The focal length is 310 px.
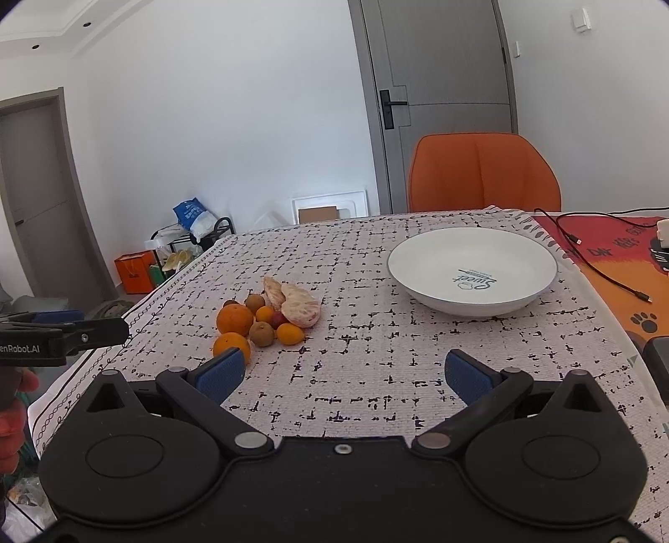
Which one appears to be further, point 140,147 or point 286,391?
point 140,147

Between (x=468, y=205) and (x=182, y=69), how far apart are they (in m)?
2.01

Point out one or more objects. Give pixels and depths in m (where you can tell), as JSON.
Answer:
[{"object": "empty white bowl", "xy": [473, 270], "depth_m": 0.381}, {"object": "black cable", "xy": [573, 239]}]

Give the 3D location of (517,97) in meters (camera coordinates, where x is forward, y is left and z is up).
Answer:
(1.369, -0.993, 1.020)

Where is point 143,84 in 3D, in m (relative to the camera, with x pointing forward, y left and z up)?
(1.613, 1.465, 1.405)

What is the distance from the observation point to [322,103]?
1.61 metres

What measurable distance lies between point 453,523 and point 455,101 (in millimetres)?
1879

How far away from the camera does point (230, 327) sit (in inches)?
12.75

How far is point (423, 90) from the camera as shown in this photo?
1487 millimetres

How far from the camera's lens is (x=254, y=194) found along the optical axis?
193.1cm

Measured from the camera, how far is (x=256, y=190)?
1915 mm

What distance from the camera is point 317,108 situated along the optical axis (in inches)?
64.23

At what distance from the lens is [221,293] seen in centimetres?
43.4

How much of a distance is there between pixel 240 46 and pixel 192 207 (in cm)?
112.3

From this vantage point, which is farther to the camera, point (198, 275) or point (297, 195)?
point (297, 195)

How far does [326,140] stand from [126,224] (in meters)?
1.82

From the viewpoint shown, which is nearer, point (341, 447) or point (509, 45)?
point (341, 447)

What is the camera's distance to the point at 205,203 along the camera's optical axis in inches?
78.90
